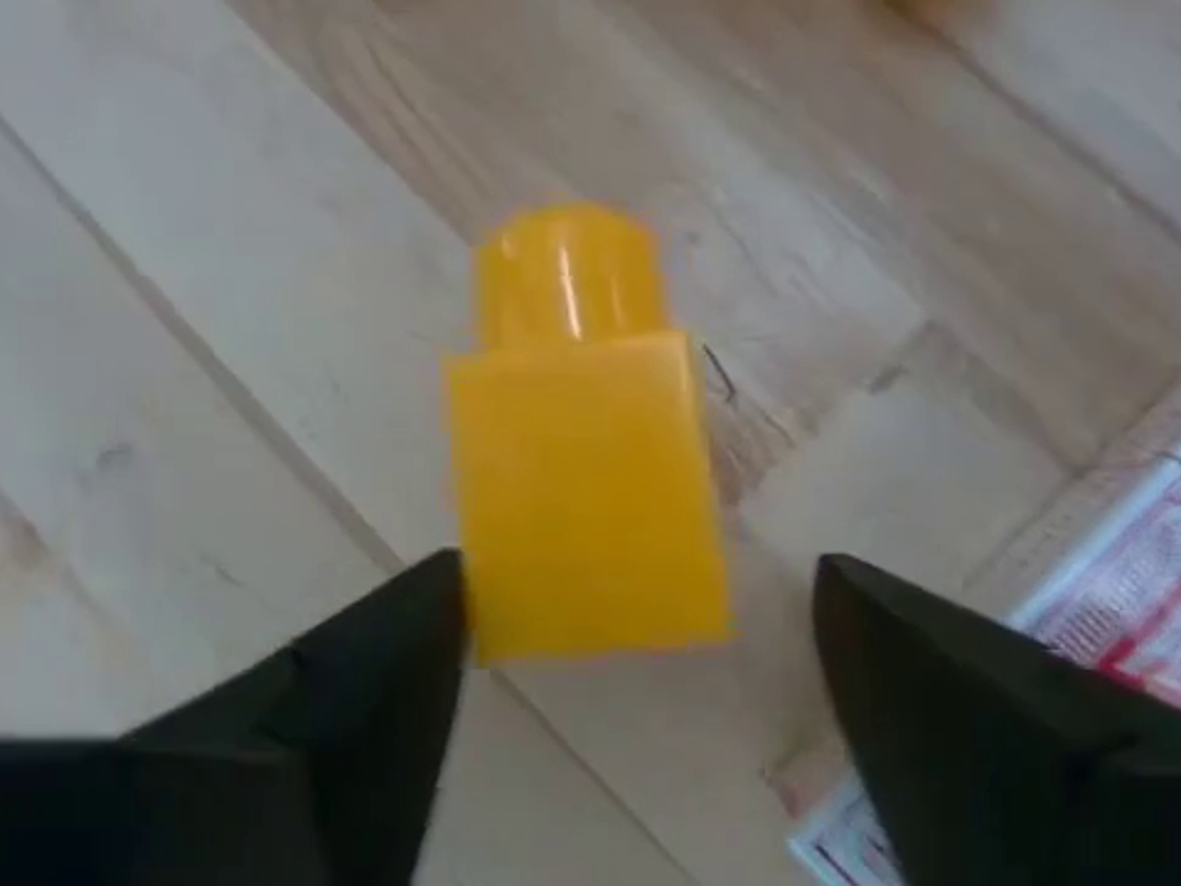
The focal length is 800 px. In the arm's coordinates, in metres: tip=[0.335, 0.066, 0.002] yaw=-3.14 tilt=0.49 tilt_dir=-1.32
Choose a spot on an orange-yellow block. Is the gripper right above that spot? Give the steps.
Orange-yellow block: at (581, 466)
Going straight down, the gripper lands at: (649, 583)
Error right in the picture ≈ -0.008 m
Error up in the picture ≈ 0.015 m
Picture right, in the arm's axes = (cos(yaw), sin(yaw)) = (cos(-3.14), sin(-3.14)) = (-1.000, -0.002)
Picture up, in the arm's axes = (-sin(yaw), cos(yaw)) = (0.002, -1.000)
Move = error right · picture right + error up · picture up = -0.008 · (-1.000, -0.002) + 0.015 · (0.002, -1.000) = (0.008, -0.015) m
Goal = tip + move = (0.335, 0.066) + (0.008, -0.015) = (0.343, 0.051) m
Distance to move = √(0.008² + (-0.015)²) = 0.017 m
Lined up (within 0.02 m)? 0.017 < 0.02, so yes
